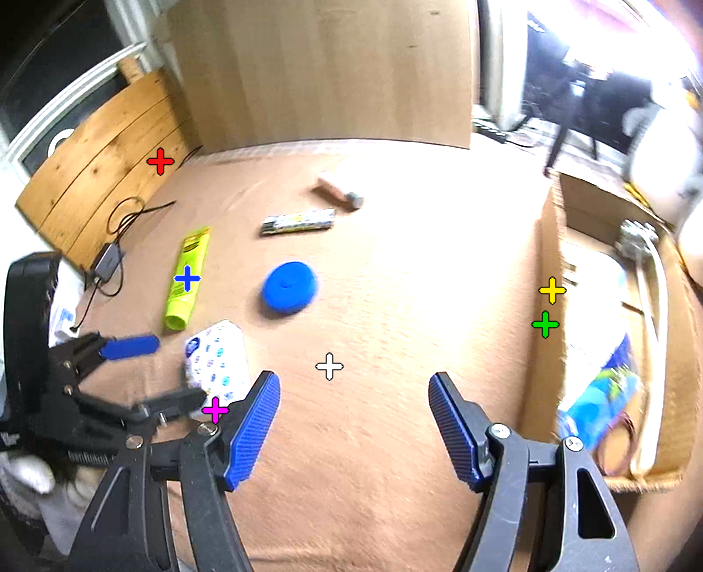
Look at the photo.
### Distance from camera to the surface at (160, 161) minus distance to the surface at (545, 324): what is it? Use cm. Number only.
28.5

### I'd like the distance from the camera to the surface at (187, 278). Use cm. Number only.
27.3

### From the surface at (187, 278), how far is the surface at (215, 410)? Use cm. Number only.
17.1

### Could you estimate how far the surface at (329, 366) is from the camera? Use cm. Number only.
20.8

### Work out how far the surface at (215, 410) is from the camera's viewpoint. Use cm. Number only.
17.8

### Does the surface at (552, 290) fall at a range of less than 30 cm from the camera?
Yes.

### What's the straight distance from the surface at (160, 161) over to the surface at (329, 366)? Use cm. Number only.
62.9

